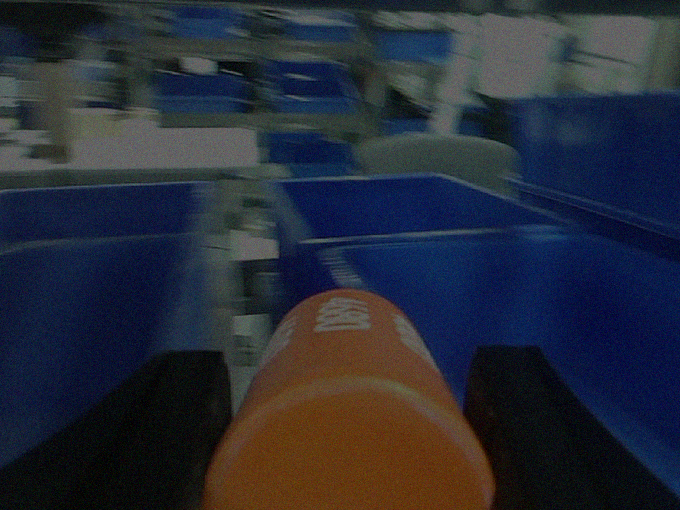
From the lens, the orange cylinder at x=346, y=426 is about 0.096 m away.
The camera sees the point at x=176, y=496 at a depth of 0.084 m.
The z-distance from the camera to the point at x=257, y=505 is 0.096 m.
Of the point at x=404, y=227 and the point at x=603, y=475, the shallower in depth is the point at x=603, y=475.
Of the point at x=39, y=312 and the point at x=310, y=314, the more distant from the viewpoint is the point at x=39, y=312.
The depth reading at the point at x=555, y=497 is 0.081 m.
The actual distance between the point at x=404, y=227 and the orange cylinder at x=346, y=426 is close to 0.980 m.
